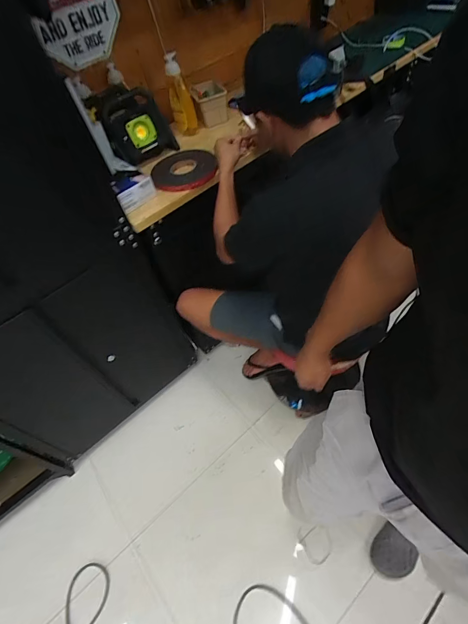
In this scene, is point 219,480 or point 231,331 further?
point 219,480

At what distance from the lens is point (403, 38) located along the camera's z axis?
1.284 meters

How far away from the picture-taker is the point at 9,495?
47.69 inches

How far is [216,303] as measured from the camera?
3.493 feet

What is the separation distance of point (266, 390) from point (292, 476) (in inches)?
28.63

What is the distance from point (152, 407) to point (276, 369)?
53.8 cm

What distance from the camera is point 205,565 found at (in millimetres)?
1037

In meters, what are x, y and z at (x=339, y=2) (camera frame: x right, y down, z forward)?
(0.460, -1.357, 1.412)

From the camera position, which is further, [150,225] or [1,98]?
[150,225]

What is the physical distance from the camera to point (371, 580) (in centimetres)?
95.5

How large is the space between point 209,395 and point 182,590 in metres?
0.642

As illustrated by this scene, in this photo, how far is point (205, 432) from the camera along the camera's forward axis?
1327mm

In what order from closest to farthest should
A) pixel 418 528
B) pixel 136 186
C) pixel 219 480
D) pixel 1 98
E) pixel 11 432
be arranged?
1. pixel 418 528
2. pixel 1 98
3. pixel 136 186
4. pixel 11 432
5. pixel 219 480

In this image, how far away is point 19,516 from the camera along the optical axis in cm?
124.9

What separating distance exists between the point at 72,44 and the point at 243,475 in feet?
5.156

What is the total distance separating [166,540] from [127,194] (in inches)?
43.70

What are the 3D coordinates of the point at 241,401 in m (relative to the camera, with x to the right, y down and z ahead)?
(0.031, 0.380, 1.366)

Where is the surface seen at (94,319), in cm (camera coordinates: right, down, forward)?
(-44.3, 2.3, 102.7)

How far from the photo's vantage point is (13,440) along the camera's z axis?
102.9 cm

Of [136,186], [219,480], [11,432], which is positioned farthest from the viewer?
[219,480]

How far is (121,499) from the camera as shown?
3.984 ft

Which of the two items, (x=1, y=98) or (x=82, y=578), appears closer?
(x=1, y=98)

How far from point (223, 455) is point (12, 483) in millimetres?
806
